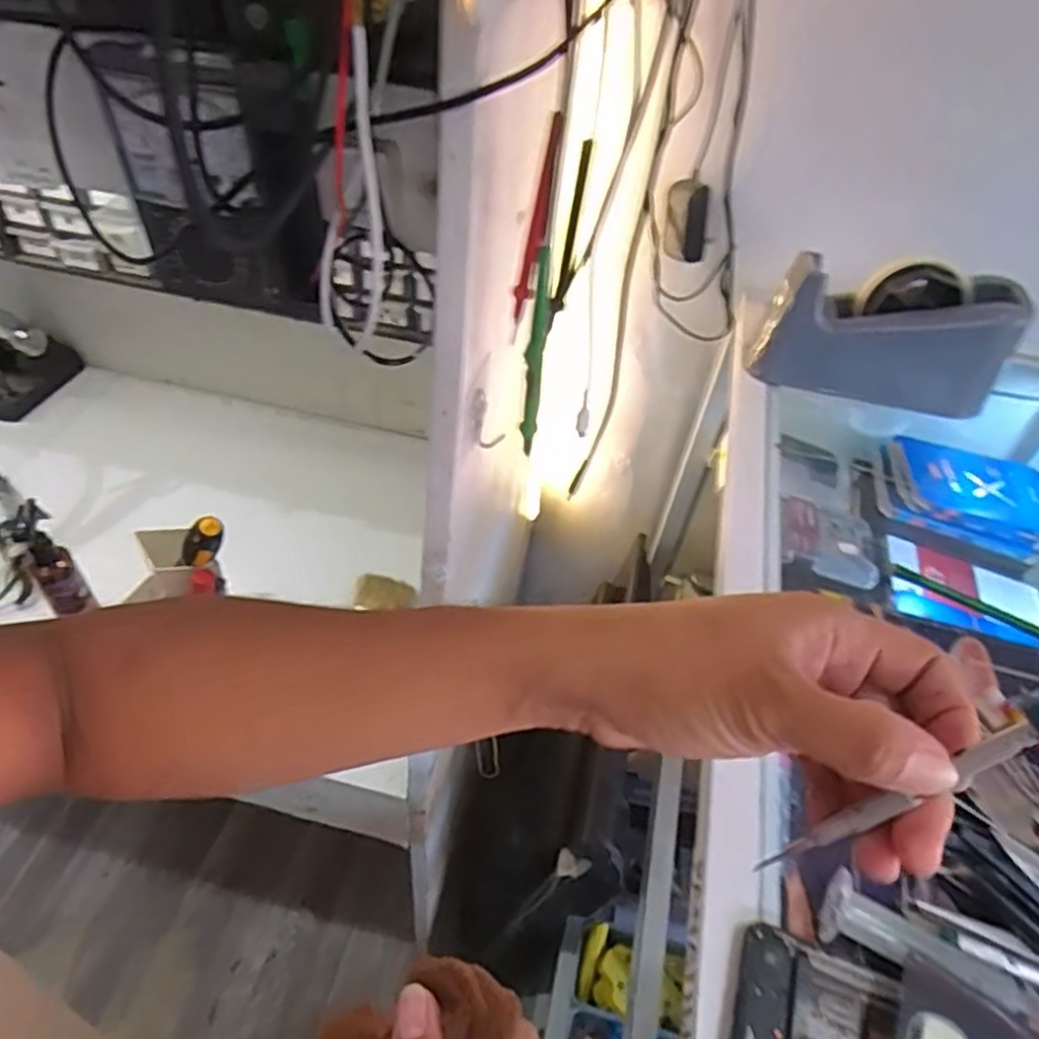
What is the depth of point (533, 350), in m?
0.402
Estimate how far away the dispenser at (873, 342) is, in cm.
61.2
